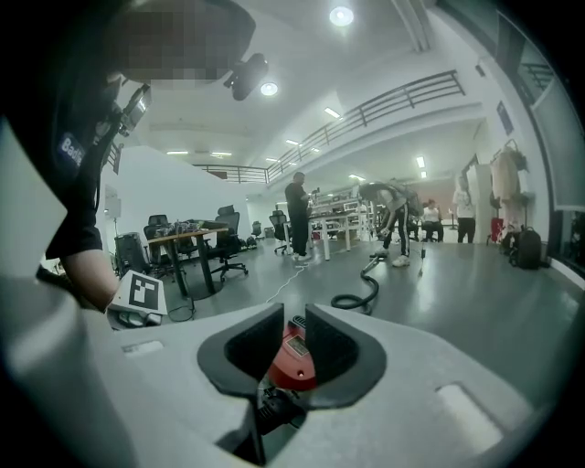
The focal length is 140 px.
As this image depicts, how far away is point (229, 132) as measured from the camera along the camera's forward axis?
5138 mm

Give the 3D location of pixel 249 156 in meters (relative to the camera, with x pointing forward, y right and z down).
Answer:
(7.586, -2.801, -4.726)

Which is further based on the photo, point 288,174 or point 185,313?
point 288,174

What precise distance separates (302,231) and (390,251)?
5.183ft

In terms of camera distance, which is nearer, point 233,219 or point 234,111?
point 233,219

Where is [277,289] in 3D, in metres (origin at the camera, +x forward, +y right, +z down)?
(1.430, -0.189, 0.602)

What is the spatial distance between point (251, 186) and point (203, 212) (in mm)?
3006

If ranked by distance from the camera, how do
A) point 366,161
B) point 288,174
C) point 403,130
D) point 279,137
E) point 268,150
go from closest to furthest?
point 403,130, point 366,161, point 288,174, point 279,137, point 268,150

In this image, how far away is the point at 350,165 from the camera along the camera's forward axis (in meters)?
3.98

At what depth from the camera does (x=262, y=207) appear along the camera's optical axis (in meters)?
7.09

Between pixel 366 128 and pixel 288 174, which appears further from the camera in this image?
pixel 288 174

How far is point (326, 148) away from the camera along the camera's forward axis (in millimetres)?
3482

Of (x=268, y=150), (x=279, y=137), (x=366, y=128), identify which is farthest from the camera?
(x=268, y=150)

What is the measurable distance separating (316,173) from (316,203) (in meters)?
1.06

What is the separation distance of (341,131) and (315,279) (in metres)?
4.14

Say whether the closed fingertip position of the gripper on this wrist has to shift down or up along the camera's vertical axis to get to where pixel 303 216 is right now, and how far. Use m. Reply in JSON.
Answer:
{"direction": "up", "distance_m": 0.345}

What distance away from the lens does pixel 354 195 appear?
3.30m

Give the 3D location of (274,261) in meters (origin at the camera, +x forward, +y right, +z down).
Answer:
(2.542, -0.378, 0.527)

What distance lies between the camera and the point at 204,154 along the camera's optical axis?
620.5cm

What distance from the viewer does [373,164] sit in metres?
3.90

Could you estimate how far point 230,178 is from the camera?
566.6cm

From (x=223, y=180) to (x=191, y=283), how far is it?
3289mm

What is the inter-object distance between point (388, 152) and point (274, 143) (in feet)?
19.05

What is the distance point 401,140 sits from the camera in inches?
90.84

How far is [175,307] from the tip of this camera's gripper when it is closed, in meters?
1.78

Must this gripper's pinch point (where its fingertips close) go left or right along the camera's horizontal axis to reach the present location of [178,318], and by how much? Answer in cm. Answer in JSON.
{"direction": "left", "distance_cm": 105.7}

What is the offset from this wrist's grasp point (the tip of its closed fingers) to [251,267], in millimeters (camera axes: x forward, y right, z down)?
(2250, -758, 544)
